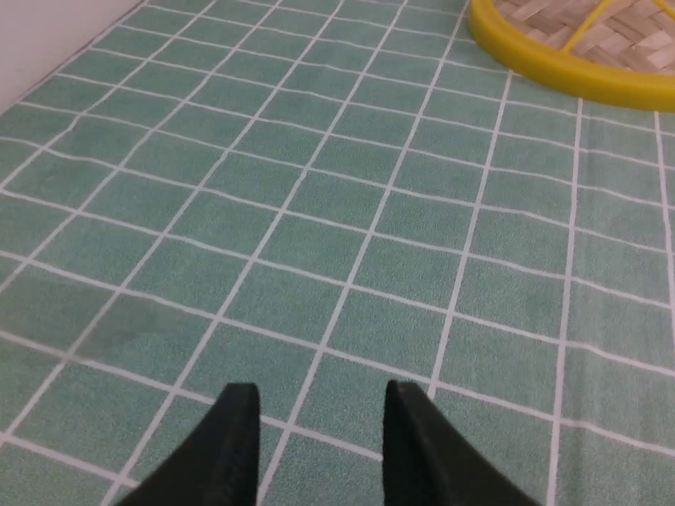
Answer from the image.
How far off is the spot at pixel x=78, y=292 from whoever took this picture? -> around 0.27 m
How far is the spot at pixel x=634, y=445 from where the picture was taken? -> around 0.24 m
What is the distance between the spot at pixel x=609, y=382 and the spot at pixel x=76, y=43, measured point to point? -> around 0.40 m
